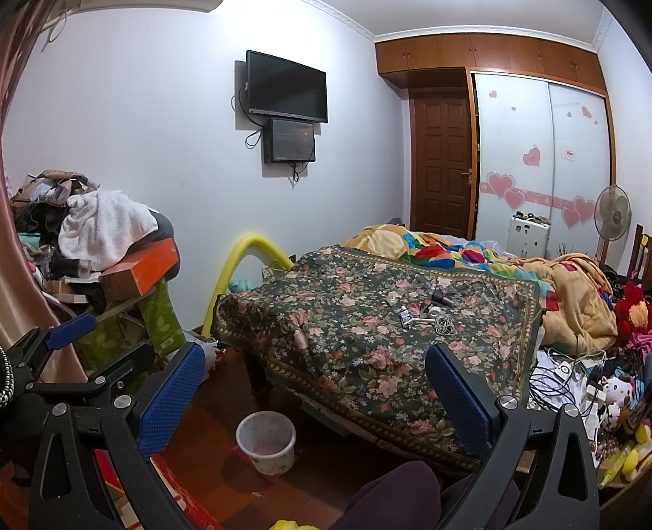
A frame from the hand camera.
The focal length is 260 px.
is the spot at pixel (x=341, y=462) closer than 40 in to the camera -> yep
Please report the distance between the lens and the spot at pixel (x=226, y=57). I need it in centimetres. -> The camera is separated from the spot at pixel (x=226, y=57) by 108.5 cm.
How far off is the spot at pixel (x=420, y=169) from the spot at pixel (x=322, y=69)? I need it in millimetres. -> Measured point to point, the spot at pixel (x=322, y=69) and the spot at pixel (x=420, y=169) are 1842 mm apart.
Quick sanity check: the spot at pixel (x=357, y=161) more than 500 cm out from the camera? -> nope
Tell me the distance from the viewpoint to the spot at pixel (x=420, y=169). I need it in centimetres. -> From where the picture was taken, the spot at pixel (x=420, y=169) is about 301.3 cm away.
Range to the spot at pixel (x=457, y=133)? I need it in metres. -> The distance from the camera to the spot at pixel (x=457, y=133) is 2.543 m.
